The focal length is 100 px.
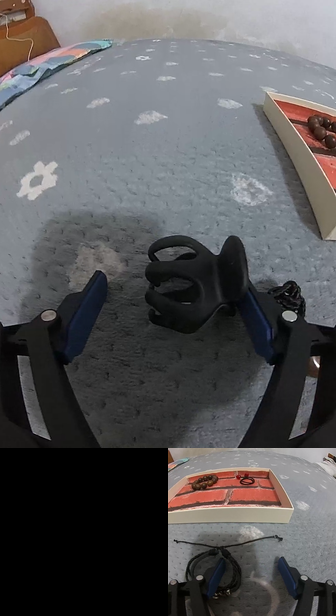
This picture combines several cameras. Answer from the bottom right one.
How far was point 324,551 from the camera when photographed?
0.424ft

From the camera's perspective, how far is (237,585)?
0.314 feet

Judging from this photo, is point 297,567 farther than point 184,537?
No

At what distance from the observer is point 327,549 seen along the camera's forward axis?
13.2 centimetres

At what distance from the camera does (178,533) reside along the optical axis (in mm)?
146

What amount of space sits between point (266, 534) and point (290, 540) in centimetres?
3.9

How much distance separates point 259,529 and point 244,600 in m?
0.106

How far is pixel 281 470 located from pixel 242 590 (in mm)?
503

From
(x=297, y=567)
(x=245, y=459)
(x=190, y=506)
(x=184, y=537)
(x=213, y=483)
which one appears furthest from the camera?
(x=245, y=459)

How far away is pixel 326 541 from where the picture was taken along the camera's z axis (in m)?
0.143

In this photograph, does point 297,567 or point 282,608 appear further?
point 297,567

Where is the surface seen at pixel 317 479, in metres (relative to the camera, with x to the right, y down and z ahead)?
(0.374, -0.297, 0.399)

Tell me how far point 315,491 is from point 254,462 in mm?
405

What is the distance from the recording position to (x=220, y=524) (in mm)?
161

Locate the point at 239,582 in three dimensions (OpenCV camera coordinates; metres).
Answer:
(-0.014, 0.058, 0.099)

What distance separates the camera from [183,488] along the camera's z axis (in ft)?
0.885

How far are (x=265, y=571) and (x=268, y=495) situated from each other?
0.586 ft

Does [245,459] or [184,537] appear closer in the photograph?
[184,537]

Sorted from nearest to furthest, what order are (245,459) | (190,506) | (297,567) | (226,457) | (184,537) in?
(297,567) < (184,537) < (190,506) < (245,459) < (226,457)

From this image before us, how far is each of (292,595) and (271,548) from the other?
0.253ft

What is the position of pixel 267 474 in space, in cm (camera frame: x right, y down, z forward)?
(5.7, -20.9, 30.4)

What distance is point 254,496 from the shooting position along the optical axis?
0.219 metres

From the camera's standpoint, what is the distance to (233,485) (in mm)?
258
